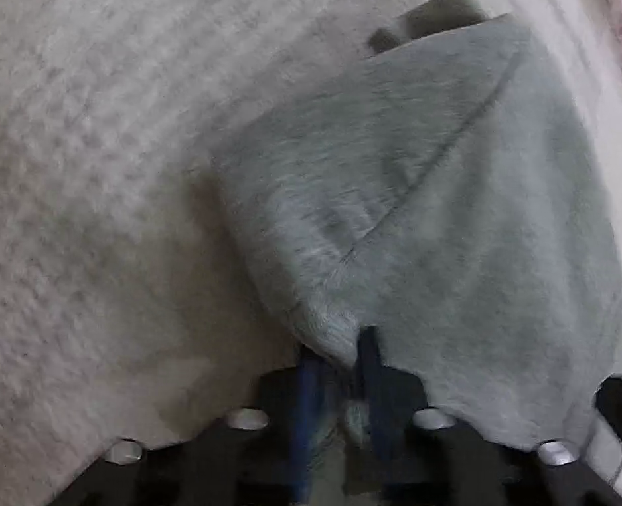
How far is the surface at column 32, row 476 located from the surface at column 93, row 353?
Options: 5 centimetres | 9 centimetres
5 centimetres
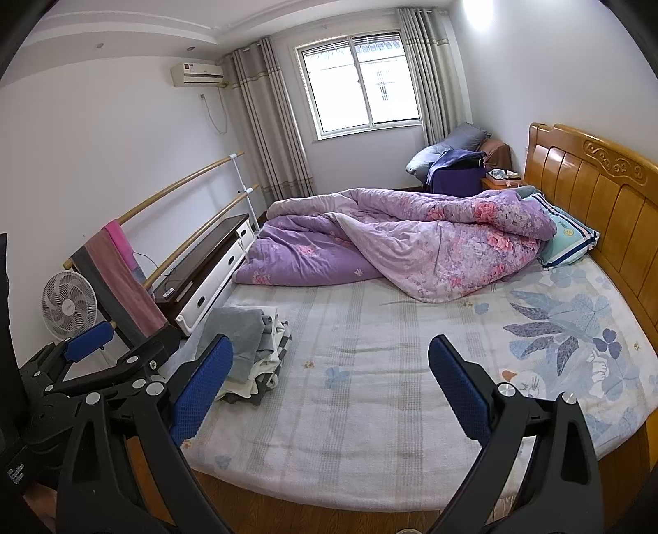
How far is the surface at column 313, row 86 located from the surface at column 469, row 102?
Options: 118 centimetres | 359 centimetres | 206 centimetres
206 centimetres
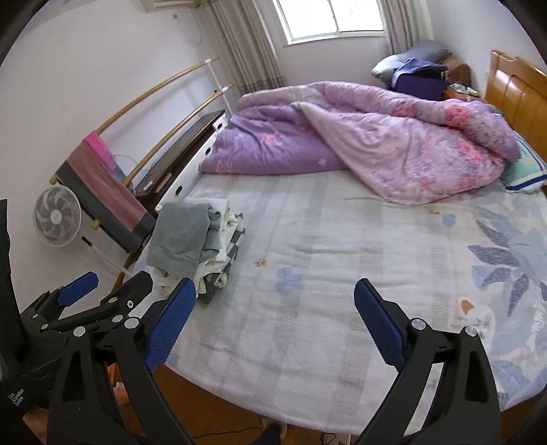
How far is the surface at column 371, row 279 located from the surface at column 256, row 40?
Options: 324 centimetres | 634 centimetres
324 centimetres
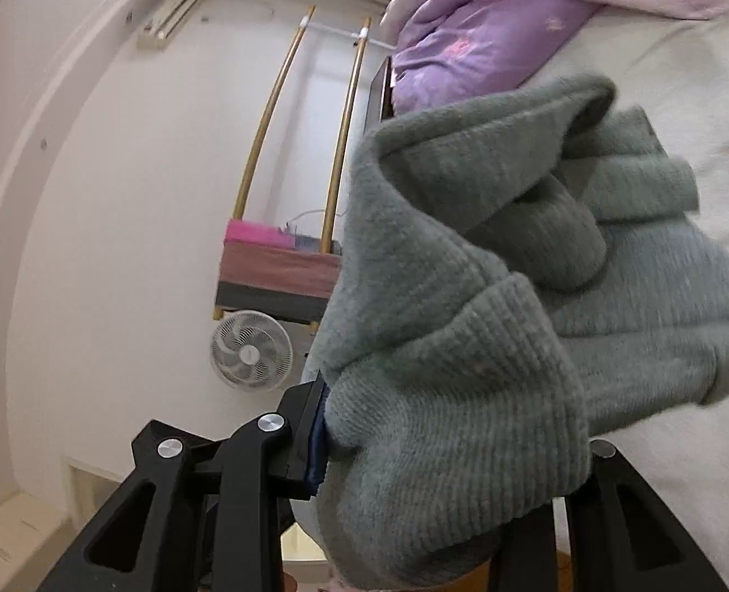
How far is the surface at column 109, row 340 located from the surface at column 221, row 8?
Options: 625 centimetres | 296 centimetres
296 centimetres
